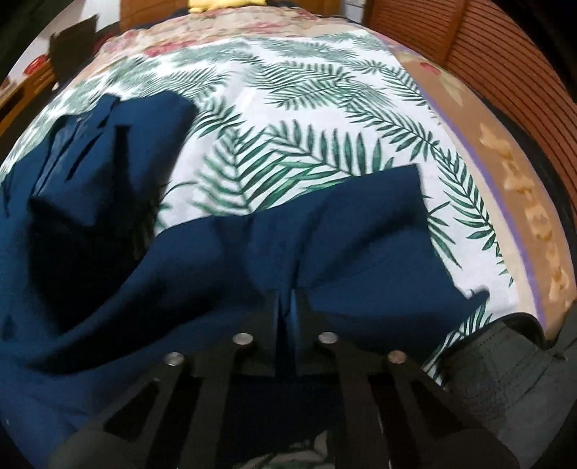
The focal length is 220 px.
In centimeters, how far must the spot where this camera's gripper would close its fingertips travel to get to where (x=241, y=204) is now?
6.6

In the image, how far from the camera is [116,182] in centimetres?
11.7

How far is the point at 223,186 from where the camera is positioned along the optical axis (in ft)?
0.478

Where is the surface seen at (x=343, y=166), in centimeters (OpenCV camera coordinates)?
(4.6, -5.5, 15.8)

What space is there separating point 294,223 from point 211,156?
89mm

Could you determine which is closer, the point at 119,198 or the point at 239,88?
the point at 119,198

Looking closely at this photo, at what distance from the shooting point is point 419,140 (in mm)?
178

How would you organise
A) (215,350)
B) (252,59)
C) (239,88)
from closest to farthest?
(215,350) → (239,88) → (252,59)

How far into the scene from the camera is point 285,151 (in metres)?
0.164

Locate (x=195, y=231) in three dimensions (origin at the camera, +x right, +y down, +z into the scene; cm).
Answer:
(-5.0, -0.5, 12.1)

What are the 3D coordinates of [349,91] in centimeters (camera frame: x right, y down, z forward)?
(8.1, -17.8, 21.5)

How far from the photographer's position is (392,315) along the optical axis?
0.100 metres

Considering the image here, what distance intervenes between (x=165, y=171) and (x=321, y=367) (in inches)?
6.33

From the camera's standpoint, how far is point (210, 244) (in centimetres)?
11.6

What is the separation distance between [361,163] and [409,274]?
0.309ft

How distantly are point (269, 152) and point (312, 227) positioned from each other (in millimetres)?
76

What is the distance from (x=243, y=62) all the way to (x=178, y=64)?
0.157 meters

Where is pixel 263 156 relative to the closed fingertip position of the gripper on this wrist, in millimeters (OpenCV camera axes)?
(-15, -100, 31)

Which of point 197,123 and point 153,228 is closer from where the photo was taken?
point 153,228

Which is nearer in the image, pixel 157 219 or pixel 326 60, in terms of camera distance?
pixel 157 219

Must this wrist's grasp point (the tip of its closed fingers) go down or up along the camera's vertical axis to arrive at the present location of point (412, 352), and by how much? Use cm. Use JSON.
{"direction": "down", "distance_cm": 2.3}

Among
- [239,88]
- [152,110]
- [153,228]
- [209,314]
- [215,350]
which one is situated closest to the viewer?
[215,350]

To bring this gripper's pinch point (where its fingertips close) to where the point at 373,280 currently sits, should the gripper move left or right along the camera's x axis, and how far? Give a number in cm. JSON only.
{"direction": "right", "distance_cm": 4.8}

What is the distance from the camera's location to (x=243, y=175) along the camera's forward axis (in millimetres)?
152

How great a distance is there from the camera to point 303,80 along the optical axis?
22.9 cm

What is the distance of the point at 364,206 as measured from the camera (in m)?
0.124

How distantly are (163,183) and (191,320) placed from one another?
10.1cm
